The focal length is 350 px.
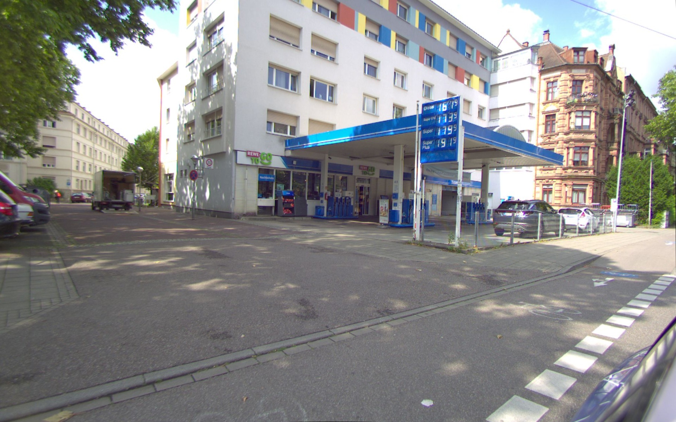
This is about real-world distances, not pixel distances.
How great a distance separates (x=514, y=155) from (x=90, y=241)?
2161 cm

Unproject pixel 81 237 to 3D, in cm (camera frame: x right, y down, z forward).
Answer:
(-759, 90, 1051)

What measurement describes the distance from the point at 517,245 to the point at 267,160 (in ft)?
48.5

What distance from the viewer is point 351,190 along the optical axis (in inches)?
1046

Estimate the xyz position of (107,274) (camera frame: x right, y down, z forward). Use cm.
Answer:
(-389, 111, 601)

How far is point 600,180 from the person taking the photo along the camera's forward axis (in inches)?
1521

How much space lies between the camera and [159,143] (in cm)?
3512

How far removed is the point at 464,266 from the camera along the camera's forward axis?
8100mm

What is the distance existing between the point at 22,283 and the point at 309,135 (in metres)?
16.3

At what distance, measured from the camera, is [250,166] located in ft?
68.7

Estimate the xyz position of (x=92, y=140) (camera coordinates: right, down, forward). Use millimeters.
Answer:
(-46702, -12477, 67591)

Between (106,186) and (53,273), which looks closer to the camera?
(53,273)

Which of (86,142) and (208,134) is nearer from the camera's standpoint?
(208,134)

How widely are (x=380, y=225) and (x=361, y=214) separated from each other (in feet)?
29.5

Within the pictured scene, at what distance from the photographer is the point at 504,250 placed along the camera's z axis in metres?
10.2

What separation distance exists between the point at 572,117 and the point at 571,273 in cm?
3471

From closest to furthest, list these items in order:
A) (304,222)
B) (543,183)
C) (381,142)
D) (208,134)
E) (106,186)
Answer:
(381,142) < (304,222) < (208,134) < (106,186) < (543,183)

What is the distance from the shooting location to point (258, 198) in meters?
21.2

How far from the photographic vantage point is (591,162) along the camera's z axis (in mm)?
34874

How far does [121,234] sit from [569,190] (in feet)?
128

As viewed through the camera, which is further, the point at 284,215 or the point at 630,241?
the point at 284,215

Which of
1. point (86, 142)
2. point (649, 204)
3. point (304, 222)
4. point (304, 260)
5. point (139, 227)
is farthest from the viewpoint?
point (86, 142)

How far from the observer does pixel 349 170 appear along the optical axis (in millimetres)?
26168
